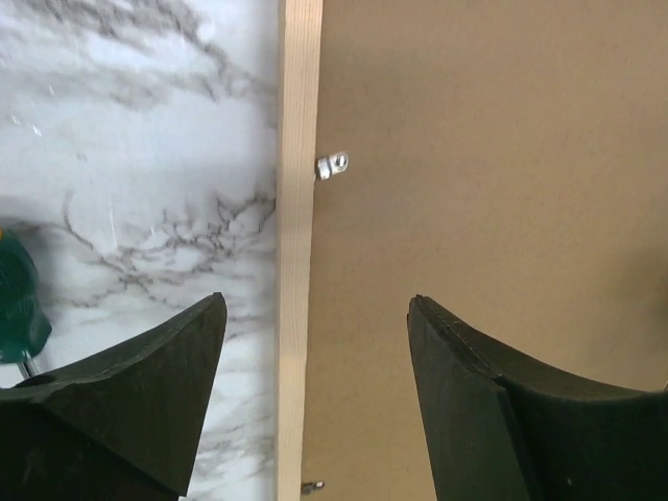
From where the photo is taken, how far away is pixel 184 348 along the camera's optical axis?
0.104 m

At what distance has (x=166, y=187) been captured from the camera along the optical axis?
184mm

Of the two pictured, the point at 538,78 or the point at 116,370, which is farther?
the point at 538,78

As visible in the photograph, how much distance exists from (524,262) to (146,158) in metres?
0.215

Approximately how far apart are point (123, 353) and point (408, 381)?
20.4cm

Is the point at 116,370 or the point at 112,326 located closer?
the point at 116,370

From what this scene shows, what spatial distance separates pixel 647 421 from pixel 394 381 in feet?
0.742

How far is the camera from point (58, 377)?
0.076 meters

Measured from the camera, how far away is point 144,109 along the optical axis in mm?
170

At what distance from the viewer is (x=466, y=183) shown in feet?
0.715

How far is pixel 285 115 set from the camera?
17.6 cm

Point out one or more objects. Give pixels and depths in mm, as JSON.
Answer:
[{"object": "marble table", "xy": [135, 125], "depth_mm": 171}]

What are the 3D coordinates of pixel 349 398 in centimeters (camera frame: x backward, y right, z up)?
(-25.5, 0.8, -8.9)

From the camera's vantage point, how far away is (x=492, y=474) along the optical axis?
7.2 cm

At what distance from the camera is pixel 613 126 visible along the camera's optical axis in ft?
0.744

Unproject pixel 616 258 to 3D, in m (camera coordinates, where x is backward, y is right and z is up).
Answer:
(-0.266, 0.184, -0.002)

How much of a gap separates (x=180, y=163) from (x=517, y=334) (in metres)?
0.229

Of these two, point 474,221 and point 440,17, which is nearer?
point 440,17
